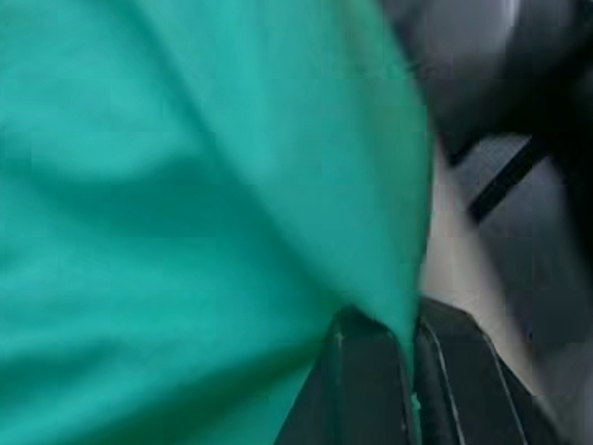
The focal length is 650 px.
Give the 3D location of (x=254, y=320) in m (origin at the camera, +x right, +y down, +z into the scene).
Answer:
(-0.006, 0.015, 0.098)

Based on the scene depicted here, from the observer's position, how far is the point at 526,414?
0.217 feet

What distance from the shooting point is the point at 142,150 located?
11.4cm

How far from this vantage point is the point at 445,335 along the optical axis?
7.5 centimetres

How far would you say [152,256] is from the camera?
111 mm

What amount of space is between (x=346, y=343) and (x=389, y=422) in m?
0.012

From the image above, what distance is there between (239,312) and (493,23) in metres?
0.326

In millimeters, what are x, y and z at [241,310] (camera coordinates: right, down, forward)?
(-8, 14, 99)

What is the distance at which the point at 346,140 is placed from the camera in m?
0.086

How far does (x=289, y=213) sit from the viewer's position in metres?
0.086

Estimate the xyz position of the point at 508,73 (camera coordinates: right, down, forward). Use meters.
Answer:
(0.122, -0.085, 0.372)

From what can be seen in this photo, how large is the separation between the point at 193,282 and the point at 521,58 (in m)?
0.315

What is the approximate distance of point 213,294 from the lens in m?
0.102

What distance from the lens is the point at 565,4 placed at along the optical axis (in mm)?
357

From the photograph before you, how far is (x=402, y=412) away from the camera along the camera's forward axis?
0.067m
